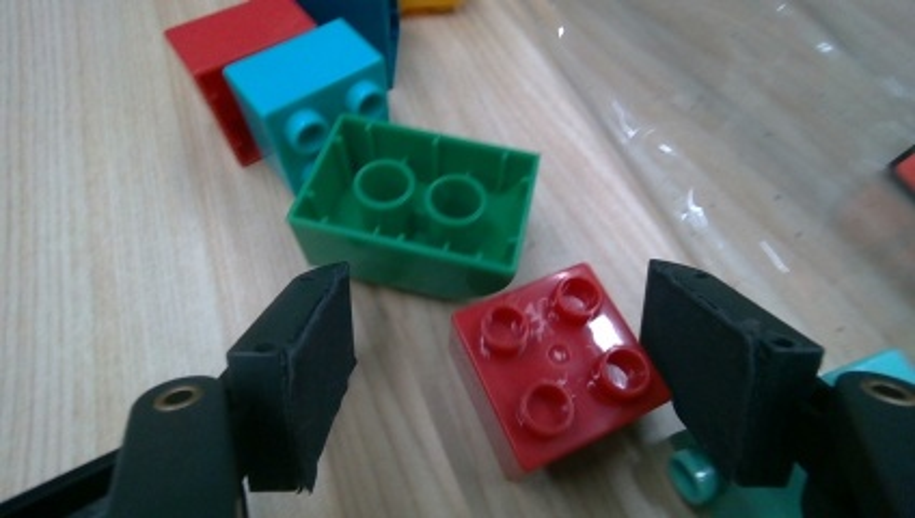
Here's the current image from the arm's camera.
If y increases upward from the bottom of the image, is the y of the red square brick at pixel (544, 374) minus the y of the upturned green brick at pixel (419, 223) positive or negative? Negative
Asked which side of the teal brick at pixel (307, 91) the red square brick at pixel (544, 374) is on, which answer would be a lie, left or right? Left
To push the teal brick at pixel (307, 91) away from the red square brick at pixel (544, 374), should I put my hand on the right or left side of the teal brick at pixel (307, 91), as seen from the camera? Right
Scanning this photo from bottom to top, which of the red square brick at pixel (544, 374) or the teal brick at pixel (307, 91) do you reach last? The teal brick
